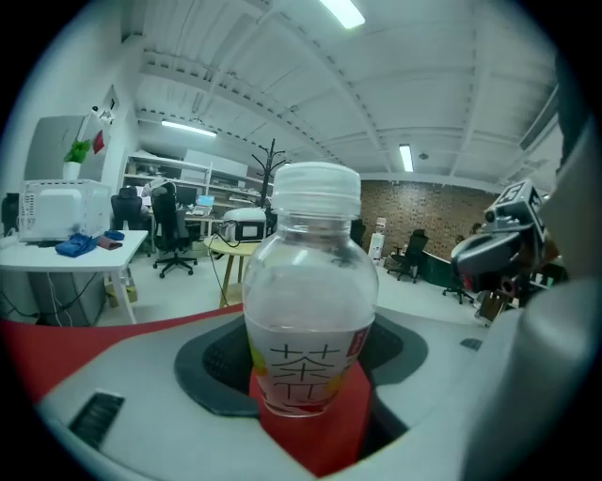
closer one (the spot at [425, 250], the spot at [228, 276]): spot at [228, 276]
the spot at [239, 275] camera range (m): 1.2
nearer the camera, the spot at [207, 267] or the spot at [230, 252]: spot at [230, 252]
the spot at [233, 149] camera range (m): 3.6
